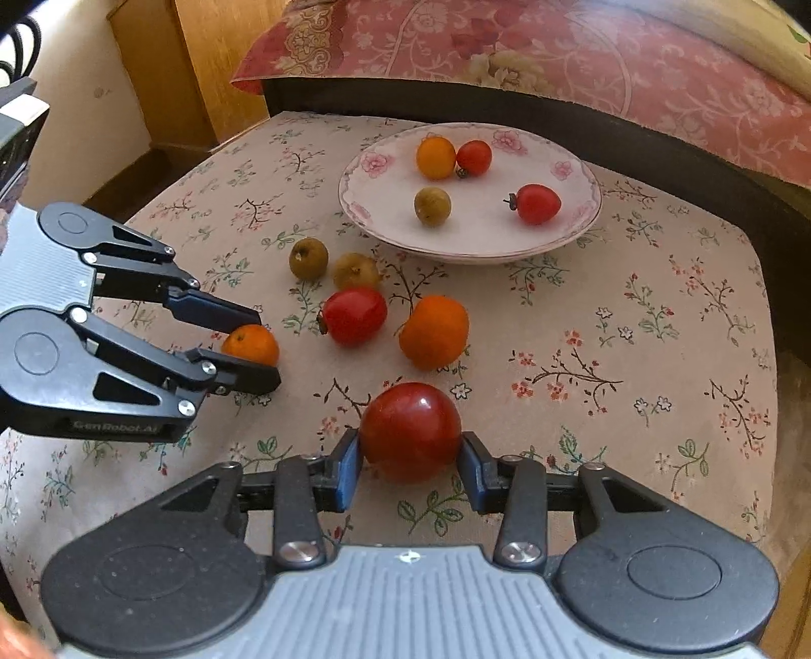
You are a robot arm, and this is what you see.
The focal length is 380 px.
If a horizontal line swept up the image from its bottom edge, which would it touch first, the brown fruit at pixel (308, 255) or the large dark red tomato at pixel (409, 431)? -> the large dark red tomato
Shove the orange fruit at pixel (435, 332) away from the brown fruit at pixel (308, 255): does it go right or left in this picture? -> right
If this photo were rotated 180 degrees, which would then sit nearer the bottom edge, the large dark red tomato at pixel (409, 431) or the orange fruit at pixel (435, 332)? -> the orange fruit
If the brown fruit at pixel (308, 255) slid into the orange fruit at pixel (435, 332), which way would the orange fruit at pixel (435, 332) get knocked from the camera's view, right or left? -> right
